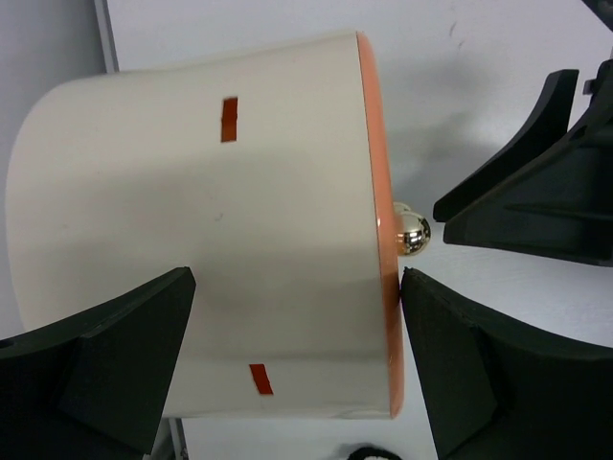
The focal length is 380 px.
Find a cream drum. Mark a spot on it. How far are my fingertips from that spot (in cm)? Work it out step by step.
Where the fingertips would meet: pixel (293, 277), depth ≈ 14.9 cm
Cream drum: pixel (212, 231), depth ≈ 14.1 cm
Forward = object depth − fingertip depth = 14.1 − 14.9 = -0.8 cm
Right of the fingertips ≈ -3.0 cm
Down from the fingertips ≈ -1.8 cm
Total distance = √(forward² + right² + down²) = √((-0.8)² + (-3.0)² + (-1.8)²) = 3.6 cm
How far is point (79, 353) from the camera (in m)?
0.078
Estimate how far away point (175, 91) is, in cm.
15.5
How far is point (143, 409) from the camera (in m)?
0.108
